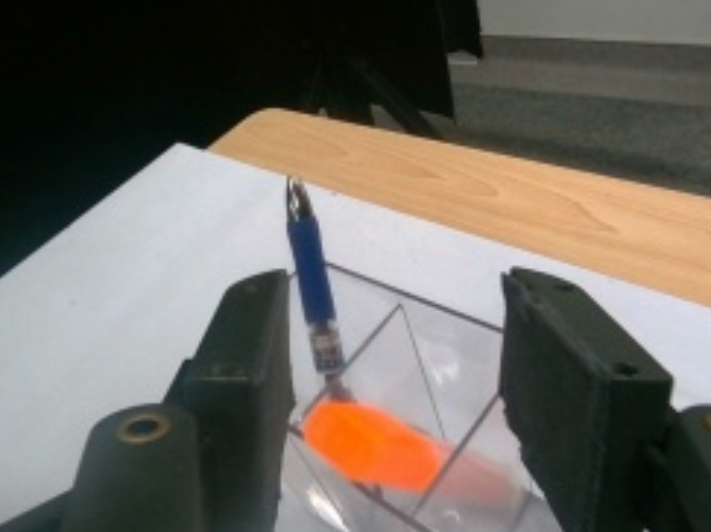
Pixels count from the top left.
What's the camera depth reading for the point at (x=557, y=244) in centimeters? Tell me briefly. Depth: 37.8 cm.
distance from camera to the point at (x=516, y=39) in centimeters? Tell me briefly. Estimated at 174.0 cm.
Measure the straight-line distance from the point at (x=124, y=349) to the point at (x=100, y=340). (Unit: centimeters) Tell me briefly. ~2.3 cm
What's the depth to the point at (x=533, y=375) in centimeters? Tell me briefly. About 9.3 cm from the camera.
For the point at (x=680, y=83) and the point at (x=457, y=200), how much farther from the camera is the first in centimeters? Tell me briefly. Around 107.1 cm, I think.
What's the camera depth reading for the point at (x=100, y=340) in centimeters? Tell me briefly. Estimated at 39.3 cm.
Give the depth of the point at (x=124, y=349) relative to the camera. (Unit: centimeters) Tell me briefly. It's roughly 38.2 cm from the lens.
